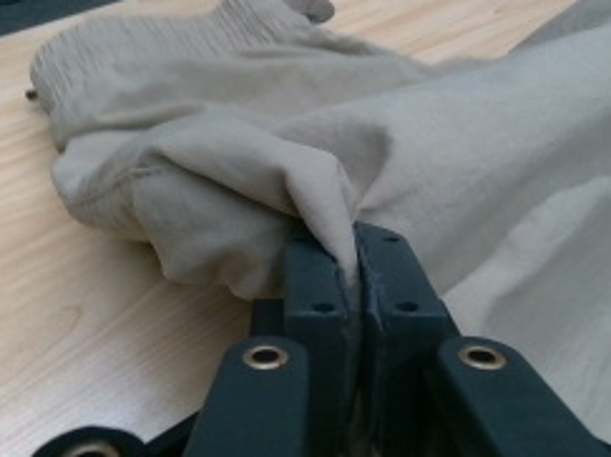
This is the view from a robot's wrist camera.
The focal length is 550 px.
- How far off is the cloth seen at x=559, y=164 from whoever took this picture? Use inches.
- 5.6in.
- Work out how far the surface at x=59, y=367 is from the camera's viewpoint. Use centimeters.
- 22.8cm.
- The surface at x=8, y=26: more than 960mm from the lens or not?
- Yes.
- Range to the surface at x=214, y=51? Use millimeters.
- 299mm.
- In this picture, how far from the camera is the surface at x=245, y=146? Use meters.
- 0.101m.
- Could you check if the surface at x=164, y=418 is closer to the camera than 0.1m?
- No.
